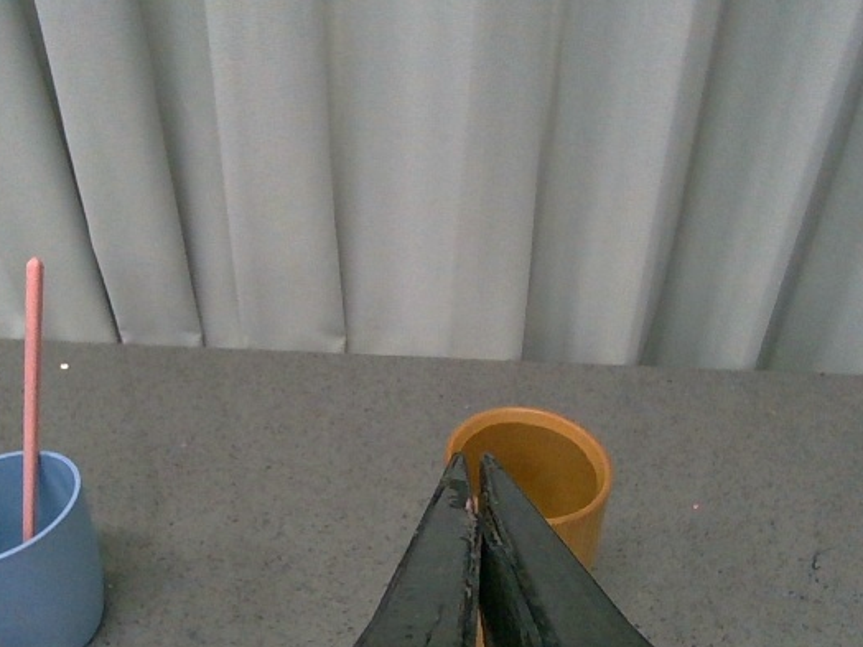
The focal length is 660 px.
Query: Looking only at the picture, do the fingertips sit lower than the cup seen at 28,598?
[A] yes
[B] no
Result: B
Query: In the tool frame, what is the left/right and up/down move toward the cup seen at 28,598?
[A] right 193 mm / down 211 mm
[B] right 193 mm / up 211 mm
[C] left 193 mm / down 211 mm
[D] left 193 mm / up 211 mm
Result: C
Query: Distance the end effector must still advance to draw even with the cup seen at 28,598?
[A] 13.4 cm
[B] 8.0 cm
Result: A
